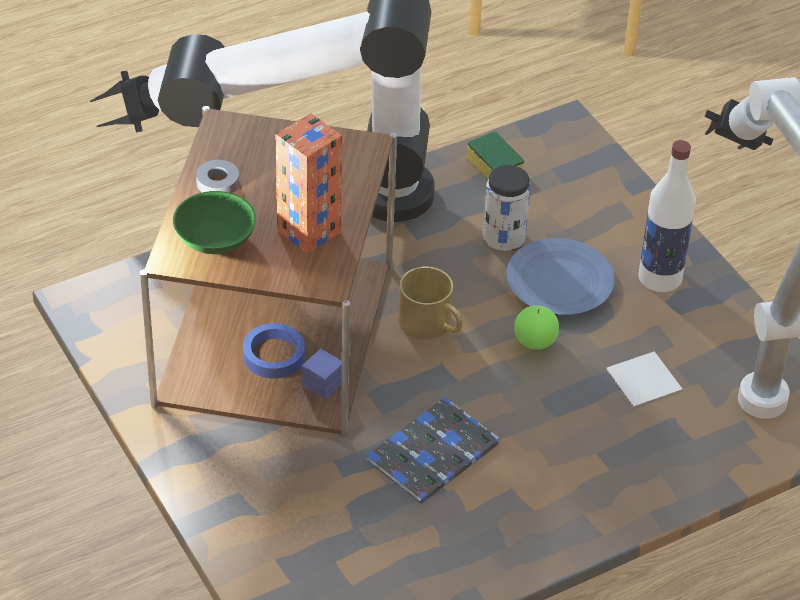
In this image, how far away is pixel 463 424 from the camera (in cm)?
344.8

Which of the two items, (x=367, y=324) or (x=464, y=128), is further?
(x=464, y=128)

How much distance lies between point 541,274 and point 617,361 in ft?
0.754

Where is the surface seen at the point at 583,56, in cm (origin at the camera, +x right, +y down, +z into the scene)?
(44.3, -58.8, 518.0)

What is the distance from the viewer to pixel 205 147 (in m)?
3.458

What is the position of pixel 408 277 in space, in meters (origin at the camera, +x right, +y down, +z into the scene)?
(0.014, -0.038, 3.590)

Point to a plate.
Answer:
(560, 275)

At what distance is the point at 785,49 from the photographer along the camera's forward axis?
5221mm

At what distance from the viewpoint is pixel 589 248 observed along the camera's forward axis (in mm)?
3734

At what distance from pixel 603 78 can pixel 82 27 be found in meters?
1.266

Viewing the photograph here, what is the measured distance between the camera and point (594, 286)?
3.681 metres

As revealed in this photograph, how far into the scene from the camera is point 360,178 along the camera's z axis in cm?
341.7

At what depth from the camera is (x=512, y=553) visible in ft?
10.771

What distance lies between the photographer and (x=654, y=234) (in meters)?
3.603

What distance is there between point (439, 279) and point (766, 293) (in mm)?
1262

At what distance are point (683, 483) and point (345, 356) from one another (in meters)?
0.577

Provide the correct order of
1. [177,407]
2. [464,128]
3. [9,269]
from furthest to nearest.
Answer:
[464,128] > [9,269] > [177,407]

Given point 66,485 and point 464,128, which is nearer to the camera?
point 66,485

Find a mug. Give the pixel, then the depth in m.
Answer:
(427, 303), 3.533 m
